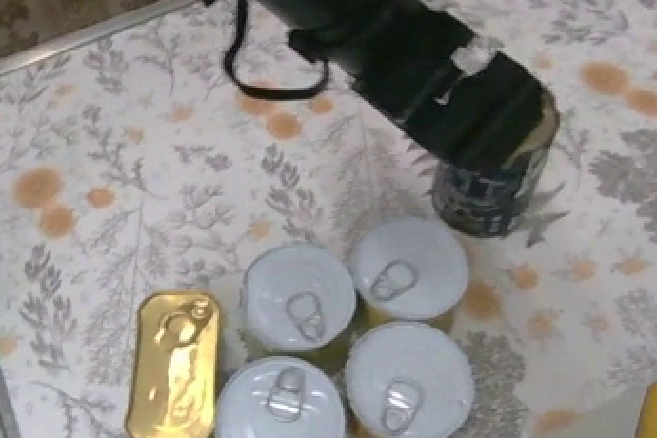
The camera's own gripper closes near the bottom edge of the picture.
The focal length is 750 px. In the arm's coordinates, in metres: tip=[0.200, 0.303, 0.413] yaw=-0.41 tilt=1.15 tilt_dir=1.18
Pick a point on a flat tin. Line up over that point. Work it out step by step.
Flat tin: pixel (170, 368)
Going straight down, the gripper lands: below the image
Error right in the image ≈ -0.074 m
Error up in the image ≈ 0.159 m
Image right, in the arm's axes = (cos(yaw), sin(yaw)) = (cos(-0.41), sin(-0.41)) = (0.917, -0.399)
Image up, in the arm's axes = (-sin(yaw), cos(yaw)) = (0.399, 0.917)
Move = error right × image right + error up × image up = -0.074 × (0.917, -0.399) + 0.159 × (0.399, 0.917) = (-0.004, 0.175) m
Target = tip + move = (0.200, 0.303) + (-0.004, 0.175) = (0.196, 0.478) m
Distance to move = √((-0.004)² + 0.175²) = 0.175 m
Lined up already (within 0.02 m)? 0.175 ≥ 0.02, so no
